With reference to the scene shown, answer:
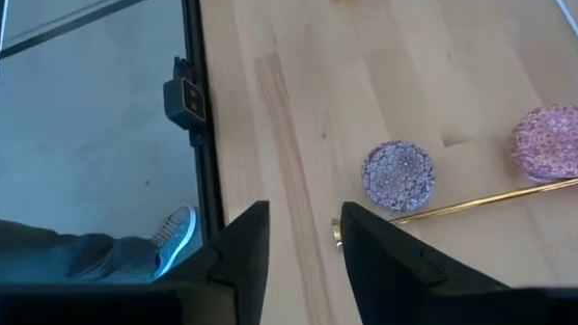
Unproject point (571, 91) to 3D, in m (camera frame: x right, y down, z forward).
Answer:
(0.261, -0.065, 0.317)

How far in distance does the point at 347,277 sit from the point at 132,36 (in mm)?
1721

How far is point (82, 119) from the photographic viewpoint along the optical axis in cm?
155.5

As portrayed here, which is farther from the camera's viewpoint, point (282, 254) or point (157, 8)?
point (157, 8)

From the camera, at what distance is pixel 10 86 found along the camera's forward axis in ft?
5.830

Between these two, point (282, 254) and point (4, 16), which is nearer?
point (282, 254)

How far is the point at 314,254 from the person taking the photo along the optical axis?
33.2 centimetres

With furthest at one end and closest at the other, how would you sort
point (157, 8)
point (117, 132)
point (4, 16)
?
point (4, 16)
point (157, 8)
point (117, 132)

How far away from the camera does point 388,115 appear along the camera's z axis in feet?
1.164

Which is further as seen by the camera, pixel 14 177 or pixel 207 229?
pixel 14 177

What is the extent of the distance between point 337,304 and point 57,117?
178.6 cm

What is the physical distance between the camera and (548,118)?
0.280 metres

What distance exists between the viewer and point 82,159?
148.3 cm

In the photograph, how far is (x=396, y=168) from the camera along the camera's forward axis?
0.299m

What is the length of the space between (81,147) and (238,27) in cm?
138.2

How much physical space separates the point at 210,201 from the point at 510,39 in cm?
35.7

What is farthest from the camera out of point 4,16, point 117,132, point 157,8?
point 4,16

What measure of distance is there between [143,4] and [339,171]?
1.757 m

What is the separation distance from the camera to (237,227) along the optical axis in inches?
3.29

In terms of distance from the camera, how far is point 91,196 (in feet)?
4.616

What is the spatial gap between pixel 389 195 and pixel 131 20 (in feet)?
5.925

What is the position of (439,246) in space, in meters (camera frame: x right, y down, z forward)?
(0.135, 0.076, 0.307)

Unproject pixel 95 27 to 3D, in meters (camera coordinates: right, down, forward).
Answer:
(-1.023, -0.715, 1.732)
